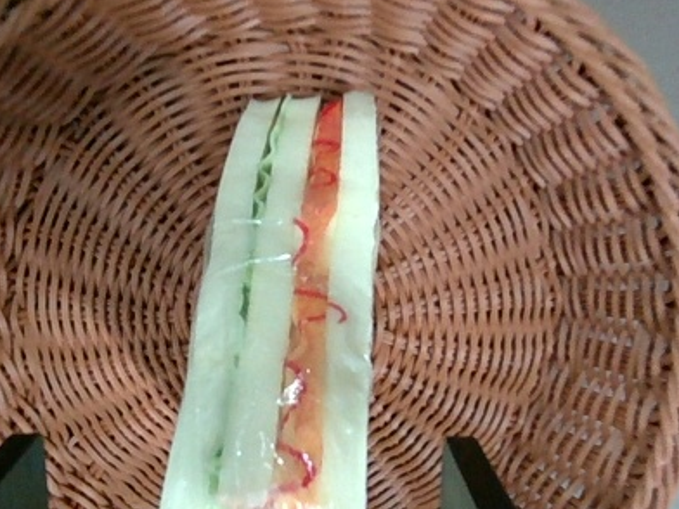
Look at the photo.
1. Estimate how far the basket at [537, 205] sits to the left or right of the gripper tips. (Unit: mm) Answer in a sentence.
Compared with the fingertips, the basket at [537, 205] sits off to the side by 105 mm to the right.
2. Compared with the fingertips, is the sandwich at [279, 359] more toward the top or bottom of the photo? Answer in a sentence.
The sandwich at [279, 359] is nearer the top of the photo than the fingertips.
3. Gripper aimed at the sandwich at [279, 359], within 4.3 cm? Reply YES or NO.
YES
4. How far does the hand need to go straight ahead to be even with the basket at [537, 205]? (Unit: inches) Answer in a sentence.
Along the tool axis, the basket at [537, 205] sits beyond the tool tip by 4.1 in.
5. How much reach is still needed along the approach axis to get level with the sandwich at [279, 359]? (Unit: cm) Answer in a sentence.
Moving straight along its axis, the tool tip reaches the level of the sandwich at [279, 359] after 1.5 cm.
